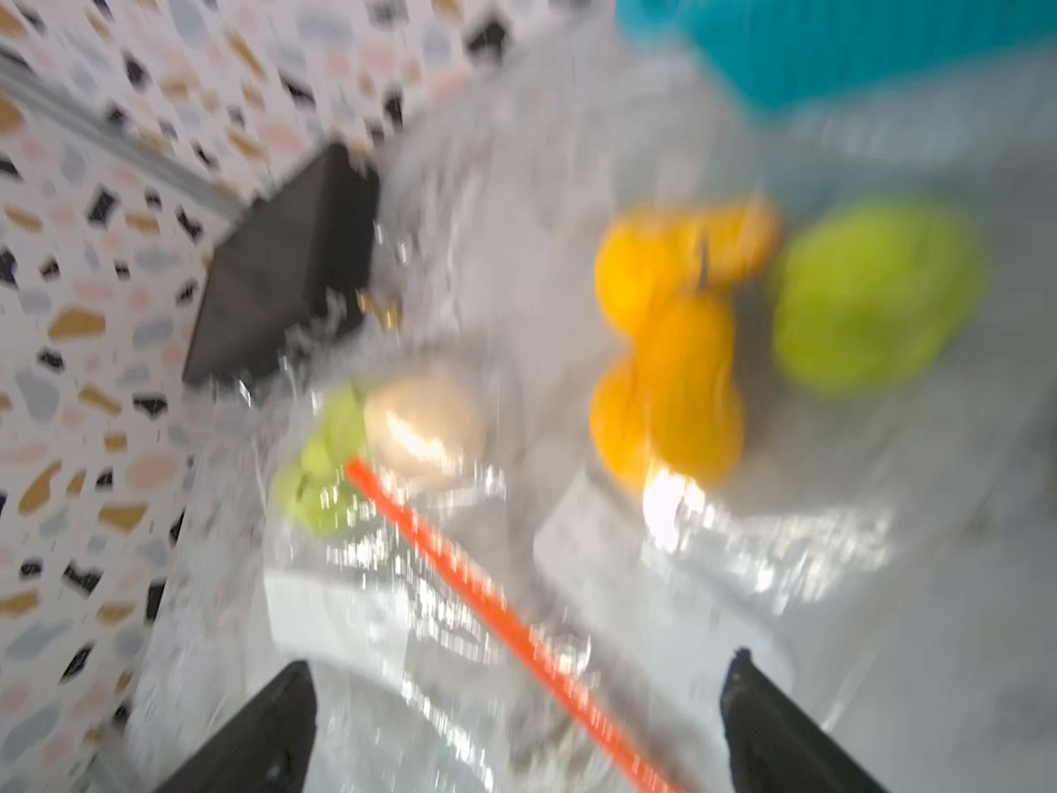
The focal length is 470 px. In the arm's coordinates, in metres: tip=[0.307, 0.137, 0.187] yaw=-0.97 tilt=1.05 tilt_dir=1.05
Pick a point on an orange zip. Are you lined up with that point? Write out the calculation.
Orange zip: pixel (512, 618)
Going straight down, the gripper lands at: (735, 668)
Error right in the image ≈ -0.108 m
Error up in the image ≈ 0.021 m
Image right, in the arm's axes = (cos(yaw), sin(yaw)) = (cos(-0.97), sin(-0.97)) = (0.565, -0.825)
Image up, in the arm's axes = (-sin(yaw), cos(yaw)) = (0.825, 0.565)
Move = error right · image right + error up · image up = -0.108 · (0.565, -0.825) + 0.021 · (0.825, 0.565) = (-0.044, 0.101) m
Goal = tip + move = (0.307, 0.137) + (-0.044, 0.101) = (0.263, 0.238) m
Length of the move = √((-0.044)² + 0.101²) = 0.110 m
Lined up (within 0.02 m)? 0.110 ≥ 0.02, so no
